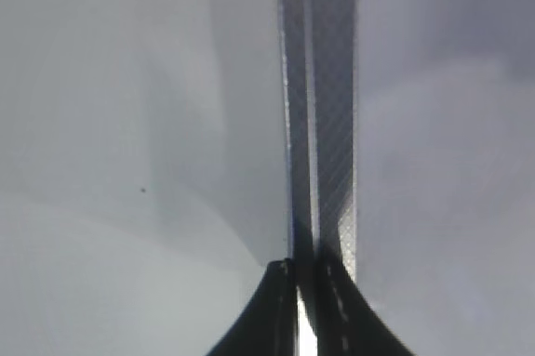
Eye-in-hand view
> Which way should you move, and how far in each direction, so you point directly at the grey frame strip at pixel column 329, row 108, in centimeters? Roughly is fine.
0cm to the right, 5cm up.
> What's the z-distance of the grey frame strip at pixel column 329, row 108 from the camera, in centimeters? Roughly is fine.
10cm.
